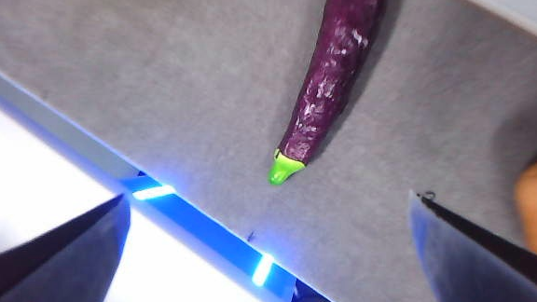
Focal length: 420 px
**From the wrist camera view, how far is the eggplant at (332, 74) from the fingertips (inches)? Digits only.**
6.5

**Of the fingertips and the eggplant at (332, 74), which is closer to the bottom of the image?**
the fingertips

